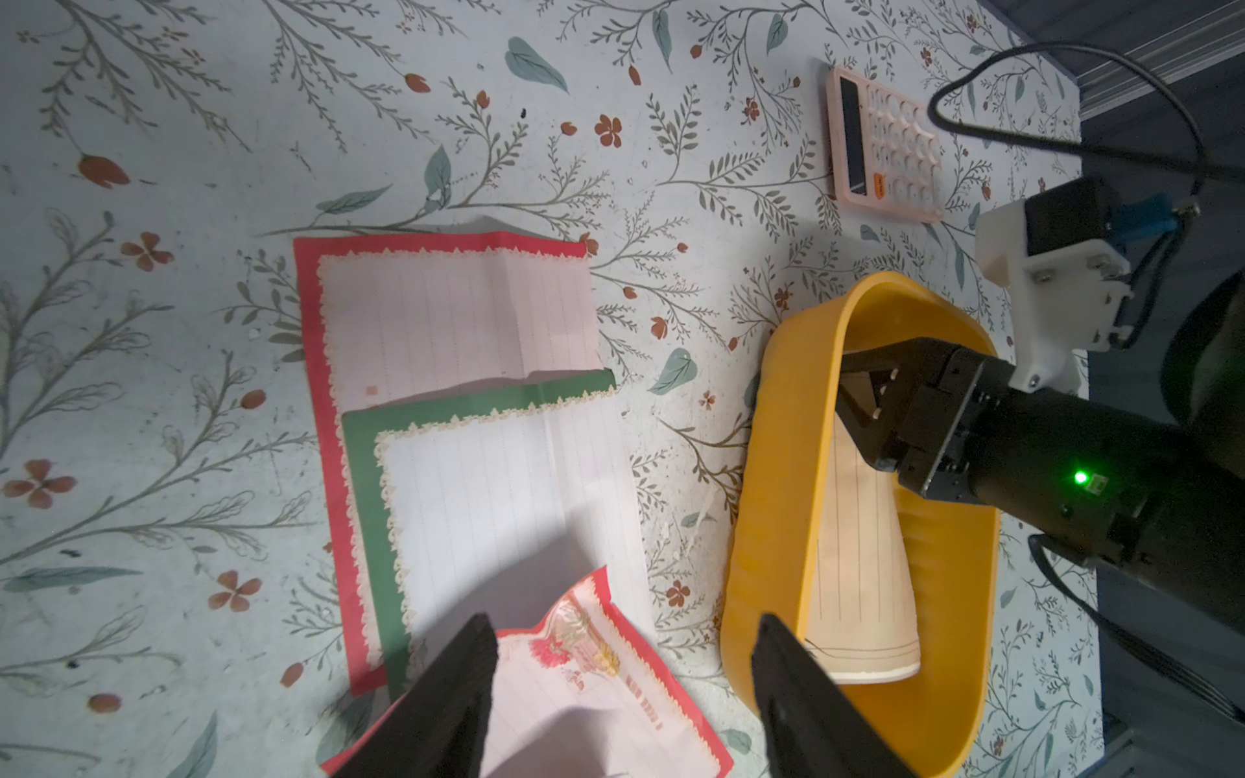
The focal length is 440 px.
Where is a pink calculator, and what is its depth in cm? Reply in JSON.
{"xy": [882, 154], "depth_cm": 30.8}
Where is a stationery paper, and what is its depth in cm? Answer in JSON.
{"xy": [498, 485], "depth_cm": 19.2}
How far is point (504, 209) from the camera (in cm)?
20.2
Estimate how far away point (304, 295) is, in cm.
16.6
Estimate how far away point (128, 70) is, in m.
0.147
